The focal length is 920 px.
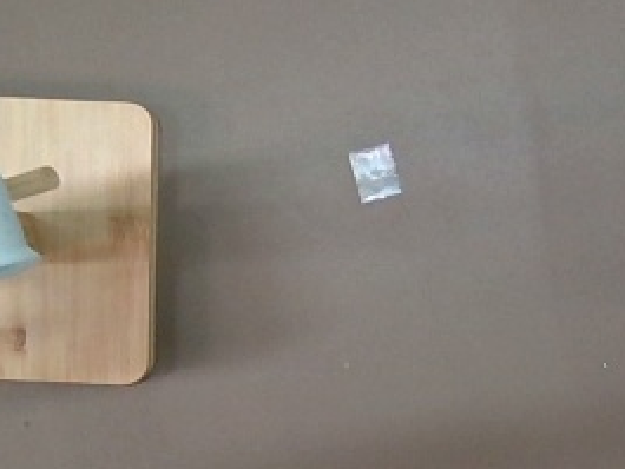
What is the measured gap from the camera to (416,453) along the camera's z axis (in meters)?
0.527

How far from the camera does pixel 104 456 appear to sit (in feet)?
1.815

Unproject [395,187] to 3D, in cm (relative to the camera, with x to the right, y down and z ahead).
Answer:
(4.9, -2.7, 53.6)

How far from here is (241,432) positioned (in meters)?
0.542

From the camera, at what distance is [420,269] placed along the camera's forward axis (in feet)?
1.745

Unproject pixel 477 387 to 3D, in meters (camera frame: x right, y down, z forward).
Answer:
(0.096, 0.089, 0.523)

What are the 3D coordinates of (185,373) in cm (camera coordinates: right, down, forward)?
(-7.4, 8.3, 54.9)

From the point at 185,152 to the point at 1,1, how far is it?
0.134m

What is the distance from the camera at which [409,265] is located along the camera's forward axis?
53.3 centimetres

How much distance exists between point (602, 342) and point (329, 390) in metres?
0.163

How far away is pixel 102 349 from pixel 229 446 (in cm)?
9.2

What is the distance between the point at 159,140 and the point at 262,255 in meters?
0.088

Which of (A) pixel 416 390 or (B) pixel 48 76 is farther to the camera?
(B) pixel 48 76

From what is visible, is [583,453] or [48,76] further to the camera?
[48,76]

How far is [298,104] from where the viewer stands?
547 millimetres

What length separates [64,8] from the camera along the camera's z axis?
0.569m

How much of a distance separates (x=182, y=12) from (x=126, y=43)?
37 millimetres

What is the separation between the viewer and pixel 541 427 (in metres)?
0.517

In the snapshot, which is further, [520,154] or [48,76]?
[48,76]

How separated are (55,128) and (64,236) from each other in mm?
61

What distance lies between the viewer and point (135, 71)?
0.561 meters
